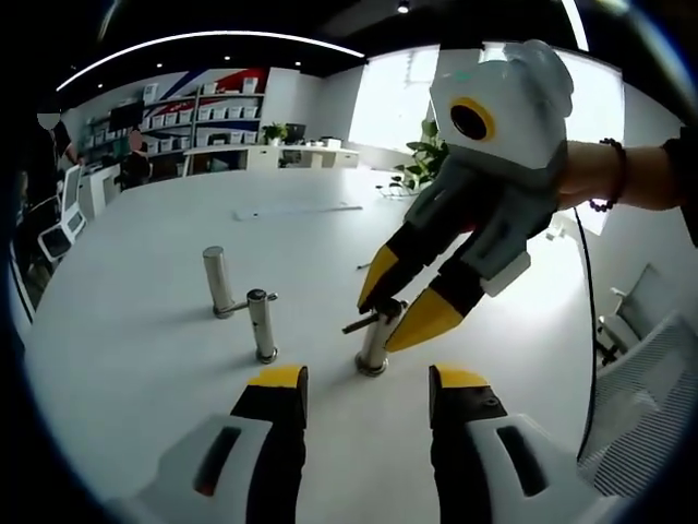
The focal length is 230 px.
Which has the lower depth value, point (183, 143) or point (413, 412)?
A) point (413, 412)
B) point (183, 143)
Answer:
A
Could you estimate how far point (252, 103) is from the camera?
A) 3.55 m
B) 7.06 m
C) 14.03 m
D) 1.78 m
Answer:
A
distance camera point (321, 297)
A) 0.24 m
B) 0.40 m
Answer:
A
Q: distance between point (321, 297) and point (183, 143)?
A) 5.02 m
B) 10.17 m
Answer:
A
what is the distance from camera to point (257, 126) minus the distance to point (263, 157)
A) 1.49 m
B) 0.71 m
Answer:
A
